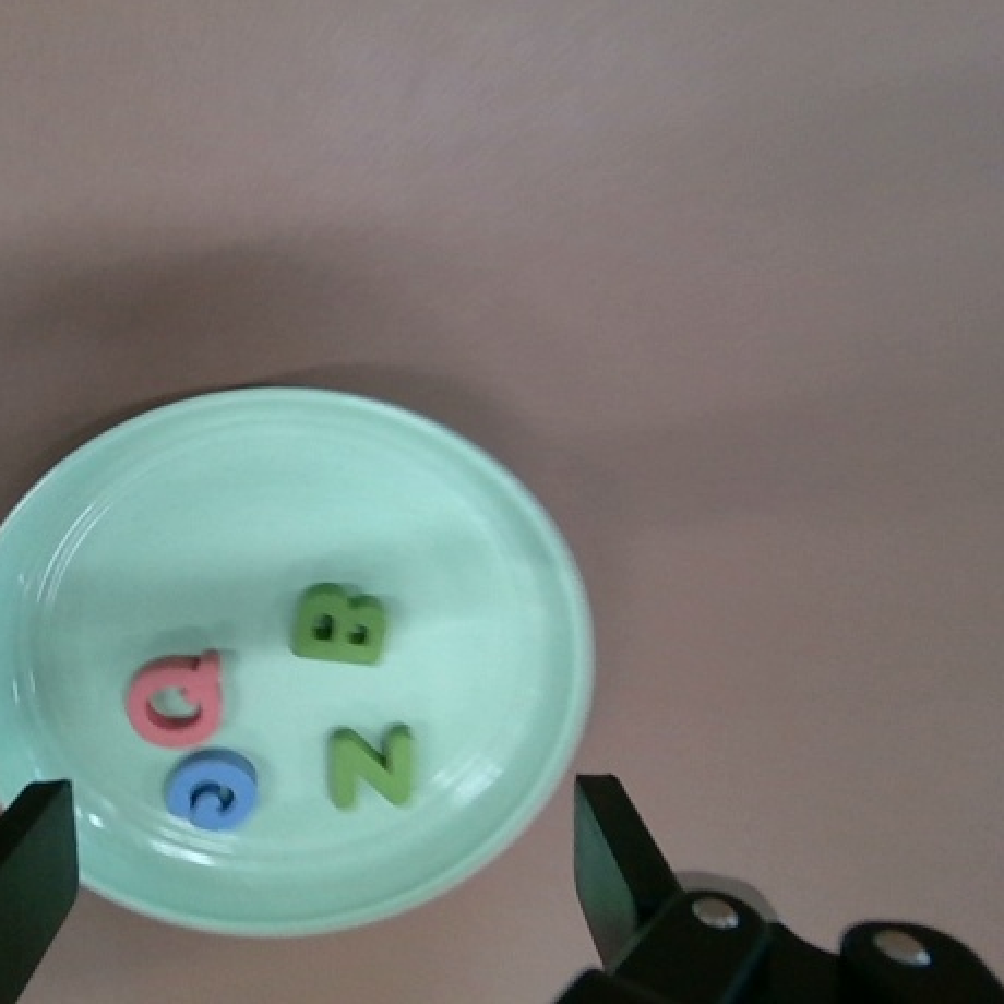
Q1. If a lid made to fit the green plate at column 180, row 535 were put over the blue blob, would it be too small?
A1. No.

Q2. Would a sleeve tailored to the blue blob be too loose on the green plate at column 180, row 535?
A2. No.

